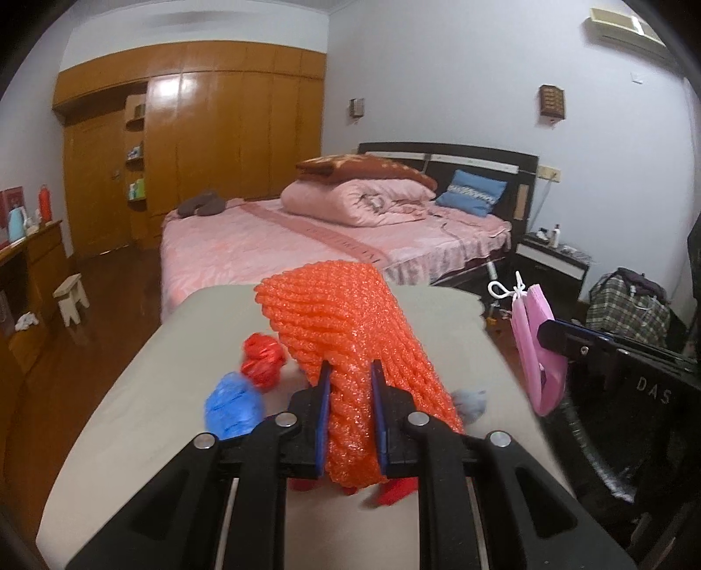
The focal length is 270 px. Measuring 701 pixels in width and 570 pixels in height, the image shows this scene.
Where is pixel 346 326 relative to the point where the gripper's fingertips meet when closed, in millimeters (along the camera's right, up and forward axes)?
(-2, 20, 9)

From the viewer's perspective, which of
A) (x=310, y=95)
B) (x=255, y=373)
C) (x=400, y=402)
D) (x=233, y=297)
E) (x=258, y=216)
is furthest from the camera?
(x=310, y=95)

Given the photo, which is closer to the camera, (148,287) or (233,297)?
(233,297)

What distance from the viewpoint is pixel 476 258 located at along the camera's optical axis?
4.392ft

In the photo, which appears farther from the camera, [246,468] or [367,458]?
[367,458]

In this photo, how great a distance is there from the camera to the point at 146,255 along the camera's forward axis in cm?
230.6

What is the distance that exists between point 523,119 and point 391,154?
134.0 centimetres

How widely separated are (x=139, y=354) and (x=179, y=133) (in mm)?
3030

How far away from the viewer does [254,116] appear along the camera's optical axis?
2523 millimetres

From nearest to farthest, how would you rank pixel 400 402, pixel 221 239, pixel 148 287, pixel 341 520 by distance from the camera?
pixel 400 402 < pixel 341 520 < pixel 221 239 < pixel 148 287

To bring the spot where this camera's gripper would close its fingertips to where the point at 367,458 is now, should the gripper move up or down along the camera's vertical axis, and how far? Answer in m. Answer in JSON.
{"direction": "down", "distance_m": 0.032}

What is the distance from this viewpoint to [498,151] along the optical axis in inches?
60.68

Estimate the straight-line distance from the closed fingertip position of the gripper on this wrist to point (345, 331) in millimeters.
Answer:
20

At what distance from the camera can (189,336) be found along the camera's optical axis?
1.186 feet

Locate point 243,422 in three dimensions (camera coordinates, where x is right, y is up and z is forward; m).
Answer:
(-0.095, -0.109, 0.208)

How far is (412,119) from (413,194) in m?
1.337

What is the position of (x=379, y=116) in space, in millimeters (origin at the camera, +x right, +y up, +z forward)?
(307, 1918, 2346)

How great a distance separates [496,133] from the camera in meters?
1.519

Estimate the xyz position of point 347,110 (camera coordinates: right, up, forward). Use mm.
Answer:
(-33, 2263, 2653)

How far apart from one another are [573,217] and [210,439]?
2044 mm

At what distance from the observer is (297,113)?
2817 millimetres

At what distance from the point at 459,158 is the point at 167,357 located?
2227mm

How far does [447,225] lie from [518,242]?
0.473 metres

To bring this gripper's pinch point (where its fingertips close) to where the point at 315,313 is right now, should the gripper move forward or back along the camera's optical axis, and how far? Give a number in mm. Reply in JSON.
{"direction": "forward", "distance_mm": 21}

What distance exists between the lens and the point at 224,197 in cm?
276.6

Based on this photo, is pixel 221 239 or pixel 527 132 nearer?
pixel 221 239

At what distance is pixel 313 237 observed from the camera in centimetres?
104.5
